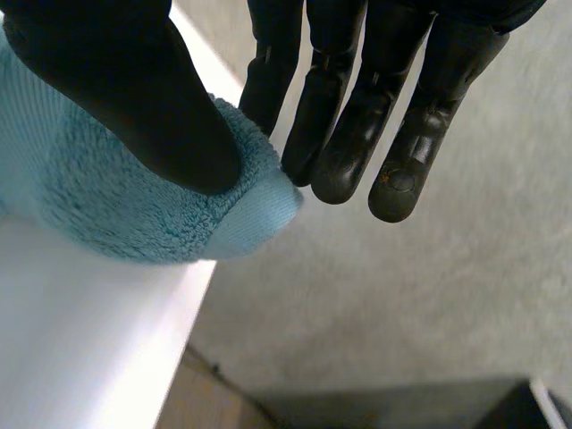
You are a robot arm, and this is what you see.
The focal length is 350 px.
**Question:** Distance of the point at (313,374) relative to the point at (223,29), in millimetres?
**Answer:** 953

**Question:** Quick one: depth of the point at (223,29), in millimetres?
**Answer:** 554

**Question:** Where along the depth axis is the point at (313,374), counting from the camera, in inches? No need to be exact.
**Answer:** 42

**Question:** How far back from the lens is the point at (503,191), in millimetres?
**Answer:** 657

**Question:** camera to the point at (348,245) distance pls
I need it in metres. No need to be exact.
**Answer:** 0.77

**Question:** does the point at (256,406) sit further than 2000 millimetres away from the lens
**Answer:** No.

